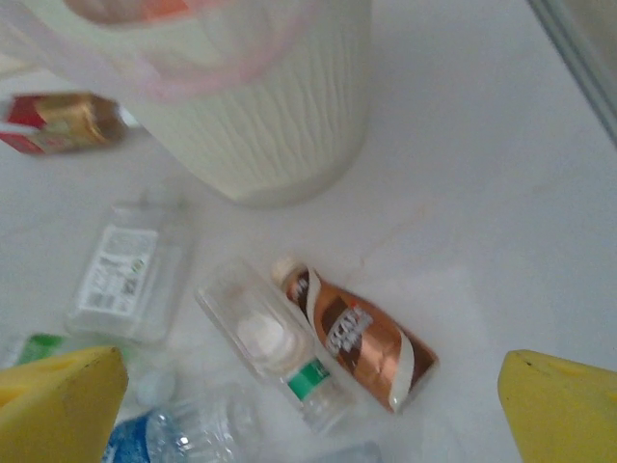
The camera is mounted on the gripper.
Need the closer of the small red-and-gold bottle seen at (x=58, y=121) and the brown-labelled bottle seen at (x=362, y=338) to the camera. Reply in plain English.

The small red-and-gold bottle seen at (x=58, y=121) and the brown-labelled bottle seen at (x=362, y=338) differ in depth, and the closer of them is the brown-labelled bottle.

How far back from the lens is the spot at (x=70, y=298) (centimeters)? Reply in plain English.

The estimated depth of the spot at (x=70, y=298) from the camera is 42 centimeters.

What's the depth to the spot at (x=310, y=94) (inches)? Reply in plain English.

The distance from the camera to the spot at (x=310, y=94) is 11 inches.

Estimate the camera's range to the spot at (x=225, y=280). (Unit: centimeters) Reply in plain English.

The range from the camera to the spot at (x=225, y=280) is 38 centimeters.

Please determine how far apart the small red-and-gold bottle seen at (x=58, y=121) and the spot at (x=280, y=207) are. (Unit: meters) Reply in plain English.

distance from the small red-and-gold bottle seen at (x=58, y=121) to the spot at (x=280, y=207) is roughly 0.29 meters

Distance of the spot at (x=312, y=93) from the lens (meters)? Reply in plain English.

The range from the camera to the spot at (x=312, y=93) is 0.28 meters.

